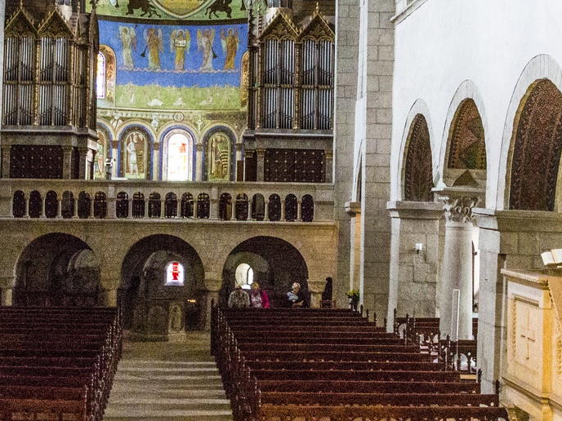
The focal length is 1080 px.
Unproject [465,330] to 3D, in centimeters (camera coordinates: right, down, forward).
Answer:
(296, 192, 1759)

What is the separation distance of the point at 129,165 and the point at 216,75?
13.0ft

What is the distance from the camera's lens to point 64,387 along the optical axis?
1186 cm

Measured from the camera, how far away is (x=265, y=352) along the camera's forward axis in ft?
48.2

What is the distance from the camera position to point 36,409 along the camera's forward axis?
10694mm

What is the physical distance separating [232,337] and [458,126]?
4.86 m

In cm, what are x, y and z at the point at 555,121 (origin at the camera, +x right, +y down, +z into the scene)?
(355, -115, 1395)

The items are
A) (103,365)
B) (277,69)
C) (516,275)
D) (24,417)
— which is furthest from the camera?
(277,69)

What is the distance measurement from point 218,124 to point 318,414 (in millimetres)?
23492

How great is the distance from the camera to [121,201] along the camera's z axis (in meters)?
27.5

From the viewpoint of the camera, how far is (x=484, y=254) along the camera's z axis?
15020mm

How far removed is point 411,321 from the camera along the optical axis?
61.8 ft

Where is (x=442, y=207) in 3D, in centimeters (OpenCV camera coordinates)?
(286, -6, 1925)

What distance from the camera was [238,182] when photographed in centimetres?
2806

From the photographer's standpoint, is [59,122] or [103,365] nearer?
[103,365]

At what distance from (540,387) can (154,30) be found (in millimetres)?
26792

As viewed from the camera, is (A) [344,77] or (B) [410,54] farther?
(A) [344,77]

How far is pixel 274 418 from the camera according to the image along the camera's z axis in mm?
11643

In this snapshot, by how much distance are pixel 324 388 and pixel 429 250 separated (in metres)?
8.34

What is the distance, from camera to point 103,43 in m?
32.9

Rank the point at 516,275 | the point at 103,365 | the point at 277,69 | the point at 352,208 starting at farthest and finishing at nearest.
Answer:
the point at 277,69, the point at 352,208, the point at 103,365, the point at 516,275

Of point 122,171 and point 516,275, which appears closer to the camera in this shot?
point 516,275

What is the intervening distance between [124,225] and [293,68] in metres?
6.66
